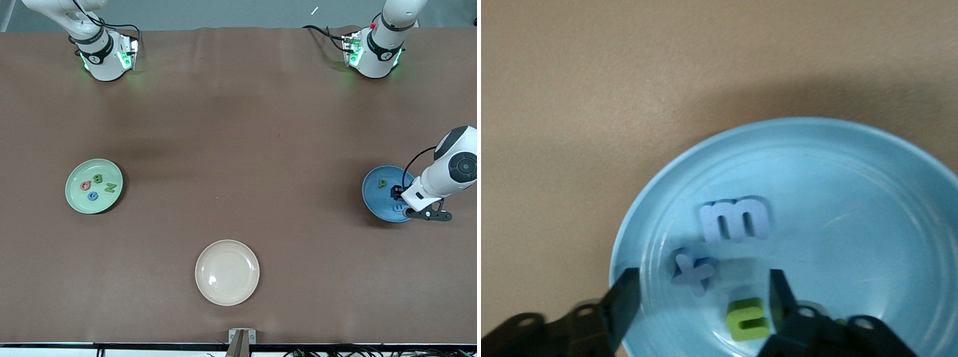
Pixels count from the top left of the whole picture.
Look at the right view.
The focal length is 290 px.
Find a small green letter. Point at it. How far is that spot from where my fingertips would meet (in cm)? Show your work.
Where the fingertips would meet: pixel (704, 290), depth ≈ 16.4 cm
Small green letter: pixel (747, 319), depth ≈ 17.0 cm
Forward = object depth - fingertip depth = 17.0 - 16.4 = 0.6 cm
Right of the fingertips ≈ 2.5 cm
Down from the fingertips ≈ 1.9 cm
Straight-line distance = sqrt(forward^2 + right^2 + down^2) = sqrt(0.6^2 + 2.5^2 + 1.9^2) = 3.2 cm
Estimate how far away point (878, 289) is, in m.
0.17
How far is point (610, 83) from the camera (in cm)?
15.9
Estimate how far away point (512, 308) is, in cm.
20.3
